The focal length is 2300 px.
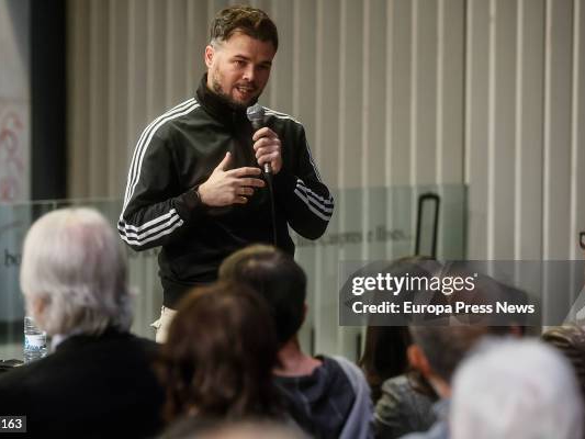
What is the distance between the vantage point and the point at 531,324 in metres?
6.03

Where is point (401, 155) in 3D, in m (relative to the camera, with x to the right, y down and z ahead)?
(0.56, -0.33, 11.78)

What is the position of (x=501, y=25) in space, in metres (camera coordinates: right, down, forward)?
(1.01, -0.94, 11.12)

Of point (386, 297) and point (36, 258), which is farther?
point (386, 297)

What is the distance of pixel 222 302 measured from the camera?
155 inches

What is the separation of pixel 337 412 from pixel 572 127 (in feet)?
20.3

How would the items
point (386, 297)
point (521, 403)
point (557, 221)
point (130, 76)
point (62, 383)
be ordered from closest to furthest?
point (521, 403)
point (62, 383)
point (386, 297)
point (557, 221)
point (130, 76)

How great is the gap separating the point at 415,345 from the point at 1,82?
9438 mm

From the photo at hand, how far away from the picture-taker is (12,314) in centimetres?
1122

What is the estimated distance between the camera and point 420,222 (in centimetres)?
1159

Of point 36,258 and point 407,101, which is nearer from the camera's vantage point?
point 36,258

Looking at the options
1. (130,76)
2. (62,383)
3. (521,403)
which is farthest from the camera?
(130,76)

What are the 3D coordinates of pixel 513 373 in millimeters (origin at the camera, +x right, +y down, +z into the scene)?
(302, 211, 3149)

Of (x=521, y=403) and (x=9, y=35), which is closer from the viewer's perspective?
(x=521, y=403)

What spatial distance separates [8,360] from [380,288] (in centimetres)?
137

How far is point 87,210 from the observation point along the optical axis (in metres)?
4.58

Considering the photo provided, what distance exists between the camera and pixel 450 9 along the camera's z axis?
11.4 meters

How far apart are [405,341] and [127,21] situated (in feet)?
26.0

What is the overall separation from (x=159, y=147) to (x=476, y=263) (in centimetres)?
408

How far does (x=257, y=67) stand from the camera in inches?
254

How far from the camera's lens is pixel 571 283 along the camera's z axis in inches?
410

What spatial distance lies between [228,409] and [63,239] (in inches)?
28.3

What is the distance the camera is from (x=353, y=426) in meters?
4.74
